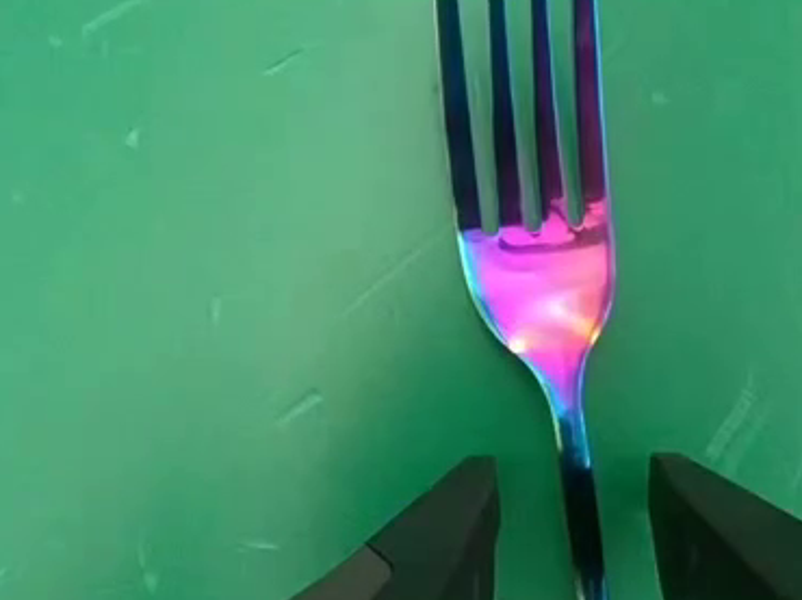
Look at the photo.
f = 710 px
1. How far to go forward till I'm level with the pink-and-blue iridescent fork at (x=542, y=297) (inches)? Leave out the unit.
0.3
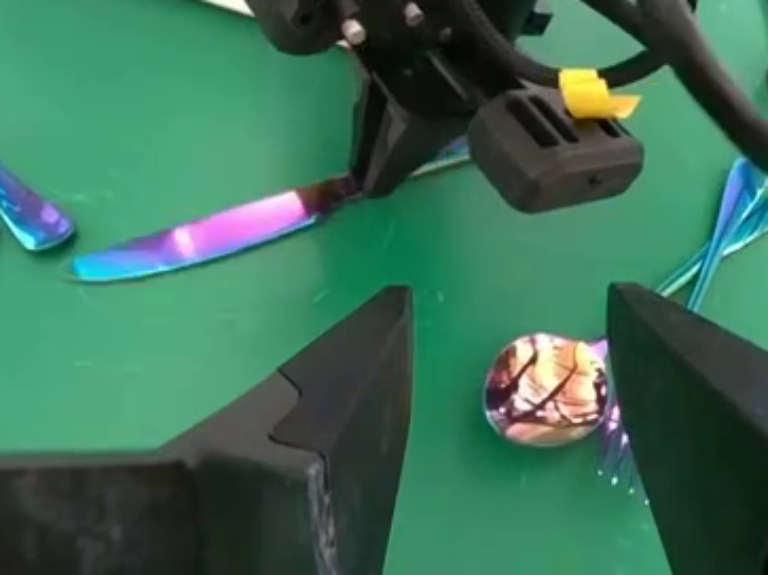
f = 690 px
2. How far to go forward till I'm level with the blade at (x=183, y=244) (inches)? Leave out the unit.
6.5
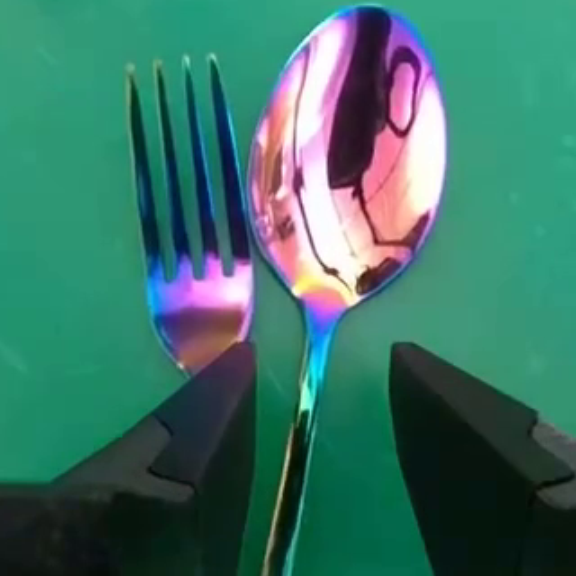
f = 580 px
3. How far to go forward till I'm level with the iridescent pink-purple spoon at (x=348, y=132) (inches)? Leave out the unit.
1.0
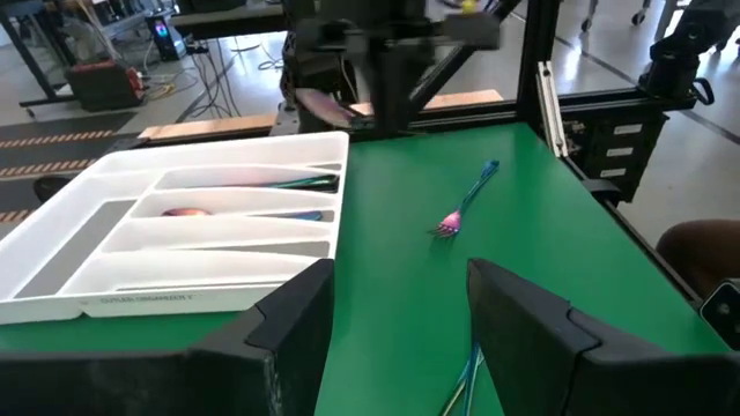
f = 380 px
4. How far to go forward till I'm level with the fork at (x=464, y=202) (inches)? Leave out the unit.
14.0
